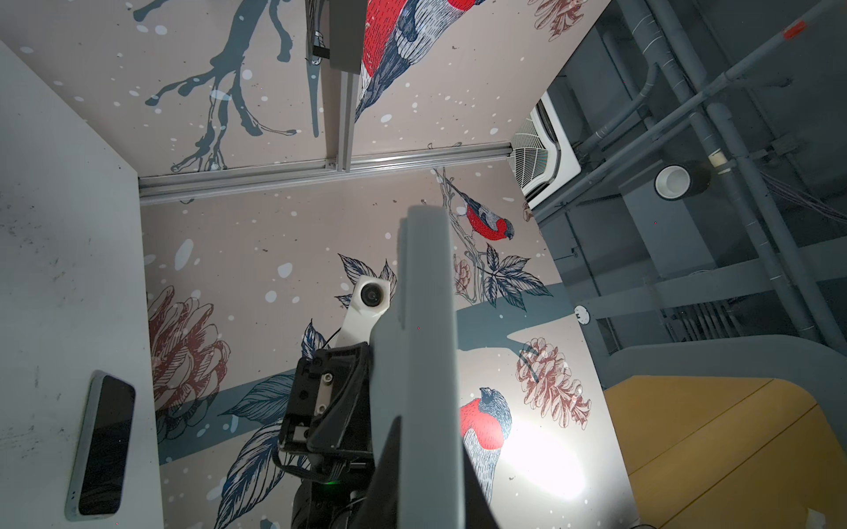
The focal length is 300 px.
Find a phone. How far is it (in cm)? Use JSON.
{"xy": [95, 489], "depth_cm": 34.3}
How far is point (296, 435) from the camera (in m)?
0.218
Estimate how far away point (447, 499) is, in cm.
5.7
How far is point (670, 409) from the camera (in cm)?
129.8
